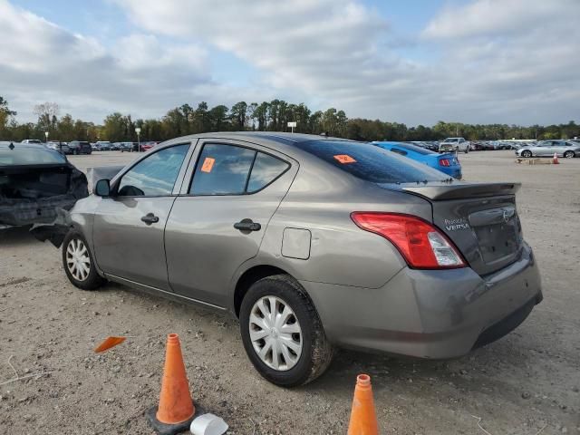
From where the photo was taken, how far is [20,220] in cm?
712

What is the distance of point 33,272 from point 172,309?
2.36 m

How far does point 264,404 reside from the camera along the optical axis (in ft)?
9.55

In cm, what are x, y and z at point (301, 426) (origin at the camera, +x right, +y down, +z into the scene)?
(6, 116, 270)

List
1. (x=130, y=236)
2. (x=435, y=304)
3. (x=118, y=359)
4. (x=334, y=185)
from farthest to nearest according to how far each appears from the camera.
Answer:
(x=130, y=236)
(x=118, y=359)
(x=334, y=185)
(x=435, y=304)

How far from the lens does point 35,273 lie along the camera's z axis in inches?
227

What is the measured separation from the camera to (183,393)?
2701 millimetres

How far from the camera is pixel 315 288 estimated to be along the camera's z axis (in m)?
2.82

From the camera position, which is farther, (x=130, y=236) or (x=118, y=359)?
(x=130, y=236)

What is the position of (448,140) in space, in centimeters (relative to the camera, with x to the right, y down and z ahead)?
(2041, -1000, 6284)

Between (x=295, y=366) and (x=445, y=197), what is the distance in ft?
4.37

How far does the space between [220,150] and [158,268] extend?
108 centimetres

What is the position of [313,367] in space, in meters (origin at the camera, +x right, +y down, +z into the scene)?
(0.14, 0.89, 2.89)

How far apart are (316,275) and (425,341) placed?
69 centimetres

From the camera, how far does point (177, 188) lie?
387 centimetres

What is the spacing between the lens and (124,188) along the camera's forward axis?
174 inches

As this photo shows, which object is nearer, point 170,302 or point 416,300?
point 416,300

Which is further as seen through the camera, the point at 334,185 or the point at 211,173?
the point at 211,173

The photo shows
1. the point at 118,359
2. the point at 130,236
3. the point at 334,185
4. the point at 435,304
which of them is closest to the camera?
the point at 435,304

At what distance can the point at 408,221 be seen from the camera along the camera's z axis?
262cm

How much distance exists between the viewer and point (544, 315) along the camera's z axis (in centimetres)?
430

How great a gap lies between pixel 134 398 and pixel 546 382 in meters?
2.62

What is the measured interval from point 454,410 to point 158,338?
2.27 meters
